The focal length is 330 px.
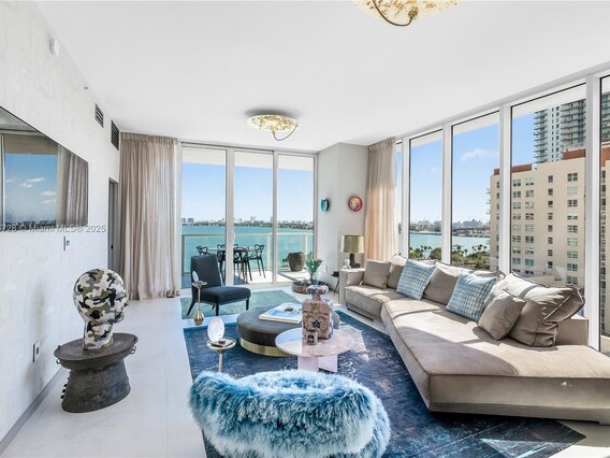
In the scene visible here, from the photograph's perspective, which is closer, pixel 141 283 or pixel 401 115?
pixel 401 115

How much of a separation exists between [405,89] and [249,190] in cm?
379

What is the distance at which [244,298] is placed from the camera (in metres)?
4.62

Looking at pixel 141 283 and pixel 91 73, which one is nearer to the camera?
pixel 91 73

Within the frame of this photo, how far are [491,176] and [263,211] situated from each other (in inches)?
162

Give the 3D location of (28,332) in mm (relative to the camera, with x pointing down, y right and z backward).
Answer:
(692, -1843, -2237)

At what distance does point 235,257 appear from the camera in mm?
6619

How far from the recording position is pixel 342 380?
67.4 inches

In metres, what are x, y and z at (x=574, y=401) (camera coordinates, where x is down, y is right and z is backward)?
(1.10, 1.72, -2.08)

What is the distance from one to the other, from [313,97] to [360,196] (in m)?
2.76

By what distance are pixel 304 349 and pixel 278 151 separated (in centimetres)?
501

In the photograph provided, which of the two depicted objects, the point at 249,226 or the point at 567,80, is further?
the point at 249,226

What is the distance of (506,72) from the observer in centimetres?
314

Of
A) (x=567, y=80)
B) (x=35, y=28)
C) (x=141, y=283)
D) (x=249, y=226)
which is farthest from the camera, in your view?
(x=249, y=226)

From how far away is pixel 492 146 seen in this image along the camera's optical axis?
419 cm

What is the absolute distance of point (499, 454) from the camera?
1873 mm

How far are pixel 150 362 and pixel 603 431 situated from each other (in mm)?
3523

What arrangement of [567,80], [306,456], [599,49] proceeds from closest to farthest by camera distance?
[306,456] → [599,49] → [567,80]

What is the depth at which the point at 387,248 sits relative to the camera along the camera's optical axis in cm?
568

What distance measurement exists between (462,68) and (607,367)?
8.67 feet

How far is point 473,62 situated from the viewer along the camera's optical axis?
2.96 m

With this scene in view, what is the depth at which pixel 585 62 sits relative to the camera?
9.62ft

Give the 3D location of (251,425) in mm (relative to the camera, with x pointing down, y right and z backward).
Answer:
(666, -180, -1124)
